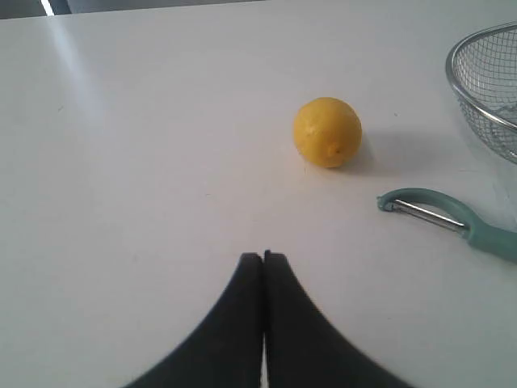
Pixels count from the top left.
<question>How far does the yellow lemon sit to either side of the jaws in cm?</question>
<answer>right 4.9cm</answer>
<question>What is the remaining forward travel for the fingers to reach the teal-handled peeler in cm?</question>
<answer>14.2cm</answer>
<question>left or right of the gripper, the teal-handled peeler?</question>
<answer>right</answer>
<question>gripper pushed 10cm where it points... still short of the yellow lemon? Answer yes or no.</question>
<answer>yes</answer>
